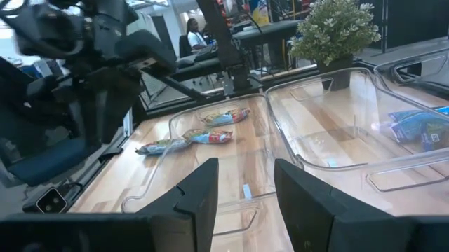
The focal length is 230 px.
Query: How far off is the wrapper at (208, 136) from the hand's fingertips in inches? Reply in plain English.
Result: It's 16.2 inches.
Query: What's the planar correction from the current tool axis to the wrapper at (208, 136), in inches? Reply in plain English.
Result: Shift 2.0 inches left and 5.8 inches down.
